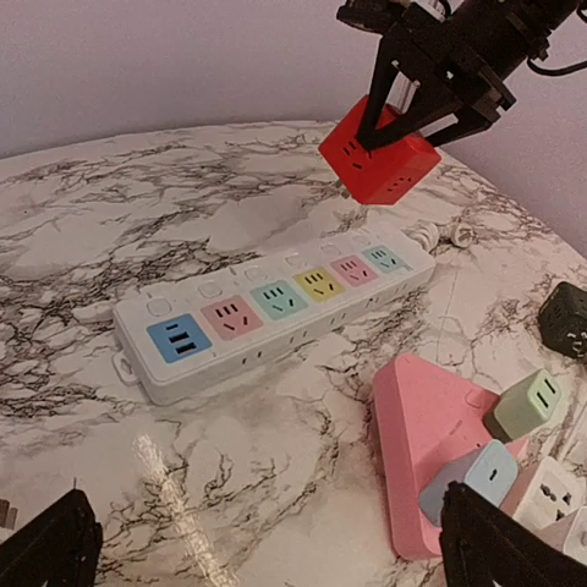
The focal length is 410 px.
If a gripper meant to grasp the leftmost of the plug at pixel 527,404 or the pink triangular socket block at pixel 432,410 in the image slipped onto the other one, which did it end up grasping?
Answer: The plug.
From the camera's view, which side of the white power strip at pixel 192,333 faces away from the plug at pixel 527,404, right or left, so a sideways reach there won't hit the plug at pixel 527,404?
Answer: Left.
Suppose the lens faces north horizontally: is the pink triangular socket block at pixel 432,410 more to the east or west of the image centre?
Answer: East.
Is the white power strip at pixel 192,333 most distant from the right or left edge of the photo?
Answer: Right.
